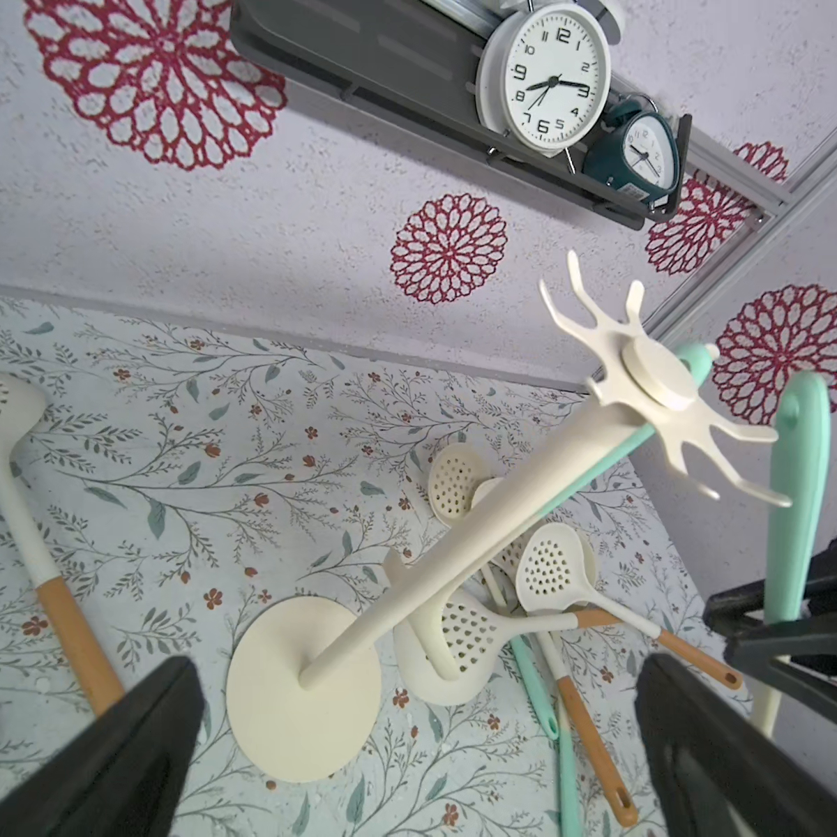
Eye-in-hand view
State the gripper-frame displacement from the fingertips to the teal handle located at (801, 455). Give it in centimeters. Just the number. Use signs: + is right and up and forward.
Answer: (+12.9, +0.3, +7.7)
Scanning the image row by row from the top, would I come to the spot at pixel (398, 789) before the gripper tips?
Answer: no
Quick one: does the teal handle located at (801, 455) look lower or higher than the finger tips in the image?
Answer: higher
